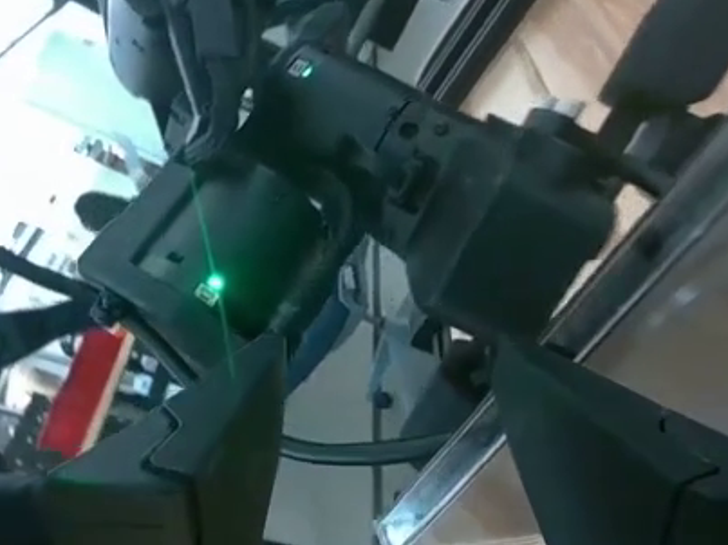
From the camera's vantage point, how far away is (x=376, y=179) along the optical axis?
0.585ft

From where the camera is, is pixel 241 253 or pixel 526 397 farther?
pixel 241 253

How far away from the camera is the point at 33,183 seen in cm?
329.7

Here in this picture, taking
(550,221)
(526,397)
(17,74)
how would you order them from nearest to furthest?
(526,397) < (550,221) < (17,74)

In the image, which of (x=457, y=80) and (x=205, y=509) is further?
(x=457, y=80)

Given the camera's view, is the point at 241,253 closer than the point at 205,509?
No

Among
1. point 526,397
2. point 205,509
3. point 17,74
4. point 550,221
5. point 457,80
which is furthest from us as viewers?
point 17,74

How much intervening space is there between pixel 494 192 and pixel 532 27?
1.121 ft

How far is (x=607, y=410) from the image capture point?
3.01 inches

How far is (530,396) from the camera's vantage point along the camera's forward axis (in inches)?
3.68

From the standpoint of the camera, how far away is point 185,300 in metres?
0.172

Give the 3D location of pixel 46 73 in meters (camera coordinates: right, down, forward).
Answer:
(-1.947, -1.221, 3.460)

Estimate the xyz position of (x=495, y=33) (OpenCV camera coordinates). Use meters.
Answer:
(0.105, -0.191, 0.468)

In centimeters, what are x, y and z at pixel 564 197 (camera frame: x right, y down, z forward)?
(4.9, -1.9, 14.7)

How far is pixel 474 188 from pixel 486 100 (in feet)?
1.081

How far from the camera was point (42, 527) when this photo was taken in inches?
1.40

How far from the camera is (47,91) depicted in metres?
3.437

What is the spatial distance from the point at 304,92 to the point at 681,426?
5.78 inches

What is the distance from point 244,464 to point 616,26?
35.3 centimetres

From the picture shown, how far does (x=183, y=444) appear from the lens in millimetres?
65

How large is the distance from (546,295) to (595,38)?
0.888 ft

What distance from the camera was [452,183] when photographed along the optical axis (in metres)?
0.168

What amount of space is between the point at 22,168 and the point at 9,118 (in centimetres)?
31.9
